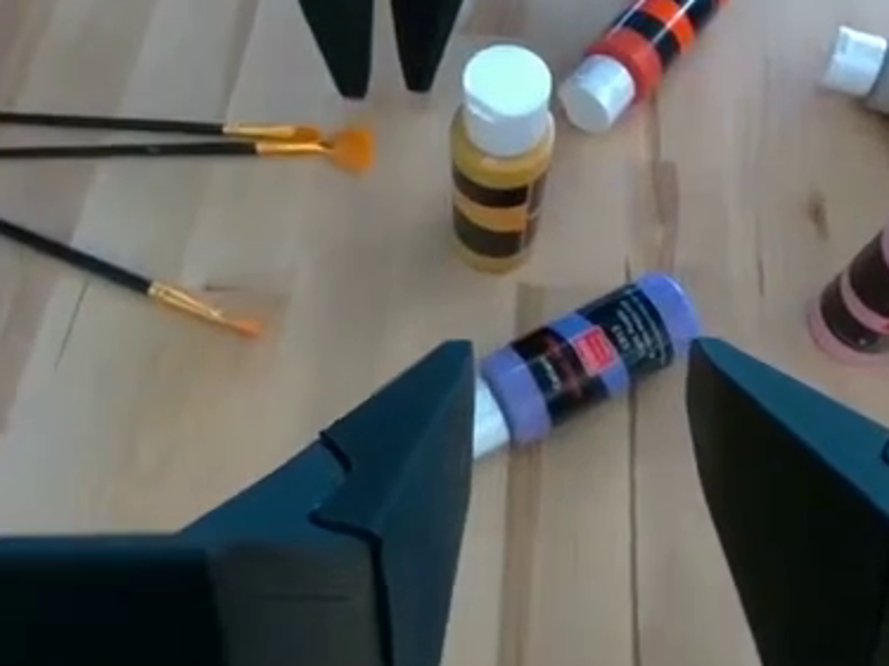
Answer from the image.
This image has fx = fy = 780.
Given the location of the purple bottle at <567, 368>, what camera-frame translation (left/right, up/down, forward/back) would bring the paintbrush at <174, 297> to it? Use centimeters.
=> 14.8 to the right / 2.1 down / 3.4 back
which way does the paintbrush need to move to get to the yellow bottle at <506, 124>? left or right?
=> right
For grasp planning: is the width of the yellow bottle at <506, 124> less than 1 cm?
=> no
